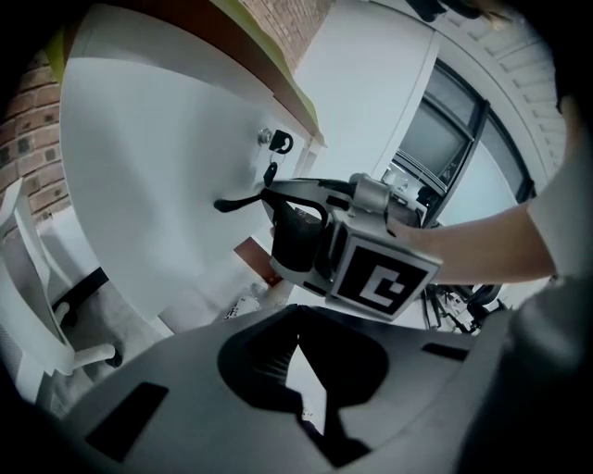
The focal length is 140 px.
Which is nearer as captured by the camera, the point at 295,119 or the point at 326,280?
the point at 326,280

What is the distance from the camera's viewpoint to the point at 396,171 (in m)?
1.32

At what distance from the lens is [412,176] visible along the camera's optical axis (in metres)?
1.28

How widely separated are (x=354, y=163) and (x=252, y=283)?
4.240ft

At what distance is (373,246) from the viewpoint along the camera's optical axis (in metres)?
0.07

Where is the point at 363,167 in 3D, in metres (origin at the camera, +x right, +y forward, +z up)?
(0.633, 1.134, 0.641)

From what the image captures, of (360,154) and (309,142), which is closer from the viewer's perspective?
(309,142)

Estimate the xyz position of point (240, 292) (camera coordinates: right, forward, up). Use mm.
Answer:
(-147, 351, -151)

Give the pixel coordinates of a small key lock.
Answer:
[276, 141]

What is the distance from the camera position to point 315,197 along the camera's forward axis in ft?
0.45

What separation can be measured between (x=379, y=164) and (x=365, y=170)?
0.14 m

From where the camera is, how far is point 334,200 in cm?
13.2

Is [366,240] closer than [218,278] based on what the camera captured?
Yes

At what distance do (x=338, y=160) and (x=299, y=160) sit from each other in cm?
65.1

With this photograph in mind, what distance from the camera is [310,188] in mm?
137

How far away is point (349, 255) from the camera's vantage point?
7.4 centimetres

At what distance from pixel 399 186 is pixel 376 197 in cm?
183.6

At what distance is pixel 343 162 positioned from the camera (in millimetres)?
1162
